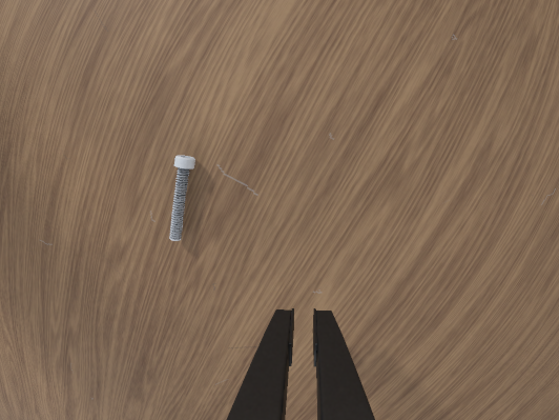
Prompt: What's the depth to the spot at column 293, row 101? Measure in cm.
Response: 12.5 cm.

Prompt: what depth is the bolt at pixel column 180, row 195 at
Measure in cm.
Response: Its depth is about 13.1 cm.

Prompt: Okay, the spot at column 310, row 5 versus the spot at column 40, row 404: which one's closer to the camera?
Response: The spot at column 310, row 5 is closer.

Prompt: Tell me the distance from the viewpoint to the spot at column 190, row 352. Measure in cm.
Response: Its depth is about 16.2 cm.

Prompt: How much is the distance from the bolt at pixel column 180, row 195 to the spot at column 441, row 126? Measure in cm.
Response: ~12.3 cm

